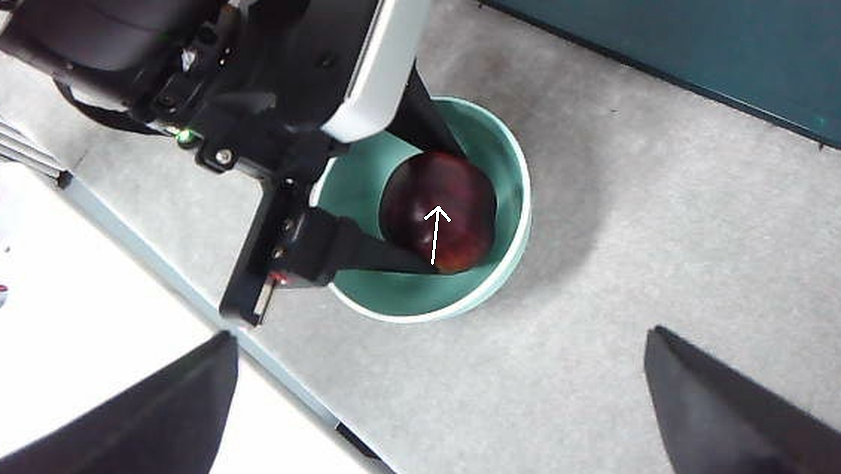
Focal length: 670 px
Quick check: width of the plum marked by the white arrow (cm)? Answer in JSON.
{"answer_cm": 5.9}

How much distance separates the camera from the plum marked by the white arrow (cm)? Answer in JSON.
{"answer_cm": 30.7}

